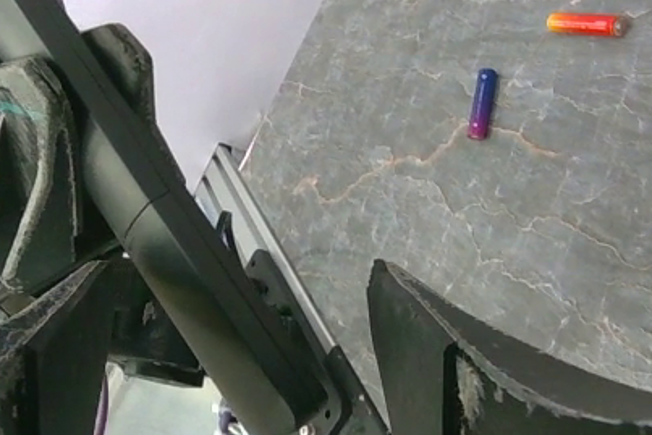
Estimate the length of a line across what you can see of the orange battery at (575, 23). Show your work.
Actual span ≈ 4.0 cm
Edges: (547, 22), (624, 26)
Span in the image = √((624 - 547)² + (26 - 22)²) = 77 px
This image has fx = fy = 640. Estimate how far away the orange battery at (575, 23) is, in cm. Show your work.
Distance = focal length × actual span / span in the image = 640 × 4.0 / 77 = 33.2 cm
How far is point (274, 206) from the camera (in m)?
0.585
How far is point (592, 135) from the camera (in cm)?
30.9
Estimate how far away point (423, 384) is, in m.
0.106
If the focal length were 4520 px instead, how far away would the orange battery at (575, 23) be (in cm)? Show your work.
Distance = focal length × actual span / span in the image = 4520 × 4.0 / 77 = 234.8 cm
